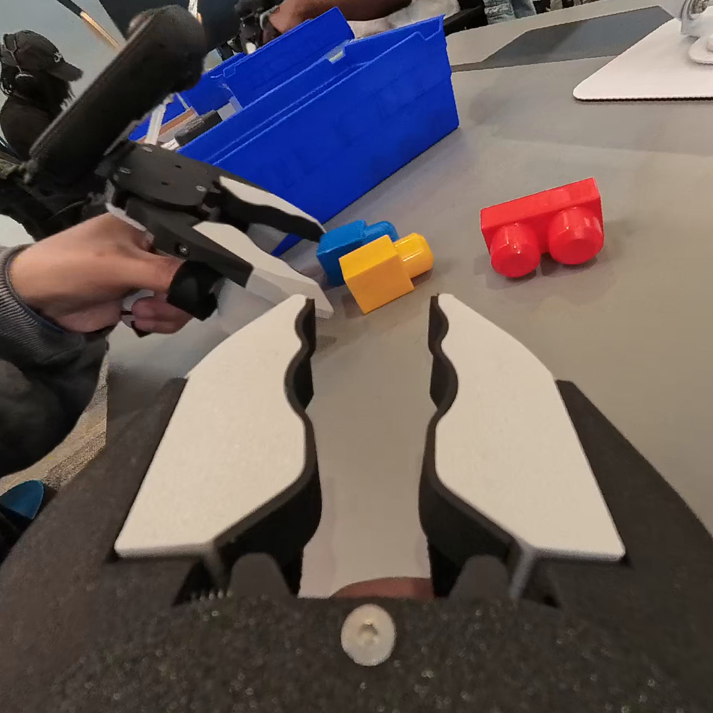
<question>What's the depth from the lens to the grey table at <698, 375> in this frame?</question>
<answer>167 mm</answer>
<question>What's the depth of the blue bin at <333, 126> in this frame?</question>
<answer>388 mm</answer>
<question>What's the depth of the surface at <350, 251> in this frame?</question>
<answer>314 mm</answer>
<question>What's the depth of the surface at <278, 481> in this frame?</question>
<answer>73 mm</answer>
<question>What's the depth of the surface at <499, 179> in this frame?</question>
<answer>343 mm</answer>
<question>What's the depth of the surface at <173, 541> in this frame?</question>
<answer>65 mm</answer>
